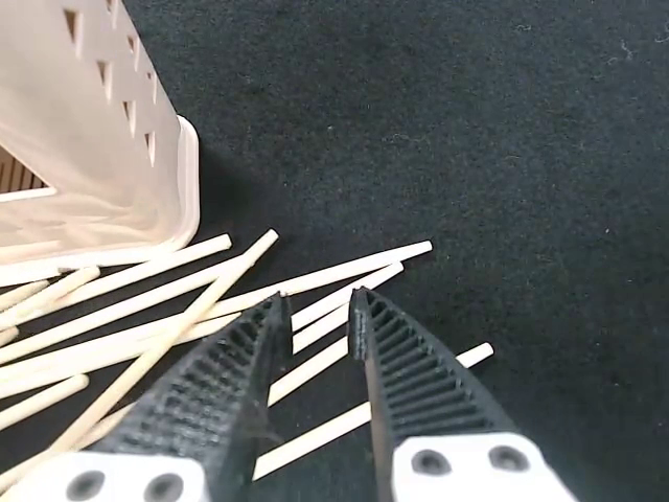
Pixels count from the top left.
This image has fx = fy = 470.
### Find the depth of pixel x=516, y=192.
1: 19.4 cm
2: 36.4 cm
1

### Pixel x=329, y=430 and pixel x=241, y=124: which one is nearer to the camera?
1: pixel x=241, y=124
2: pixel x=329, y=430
2

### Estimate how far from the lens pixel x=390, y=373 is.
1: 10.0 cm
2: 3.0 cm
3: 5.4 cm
1

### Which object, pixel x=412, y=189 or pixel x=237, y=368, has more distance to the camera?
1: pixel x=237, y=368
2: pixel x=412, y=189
2

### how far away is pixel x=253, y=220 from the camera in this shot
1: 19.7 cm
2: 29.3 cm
1

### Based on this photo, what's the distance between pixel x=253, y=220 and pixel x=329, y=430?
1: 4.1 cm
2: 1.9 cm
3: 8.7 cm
3

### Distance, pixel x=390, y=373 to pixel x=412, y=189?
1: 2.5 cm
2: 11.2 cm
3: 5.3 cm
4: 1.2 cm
2

